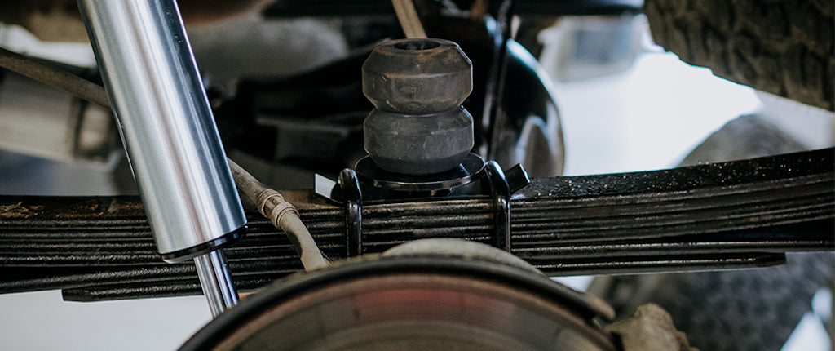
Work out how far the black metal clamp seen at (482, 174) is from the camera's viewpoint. 0.698 m
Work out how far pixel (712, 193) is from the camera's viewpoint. 0.710 m
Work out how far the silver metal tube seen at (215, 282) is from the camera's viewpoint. 0.611 m
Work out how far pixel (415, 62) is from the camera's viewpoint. 0.615 m
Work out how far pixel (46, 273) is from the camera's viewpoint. 0.716 m
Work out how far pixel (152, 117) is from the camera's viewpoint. 0.560 m
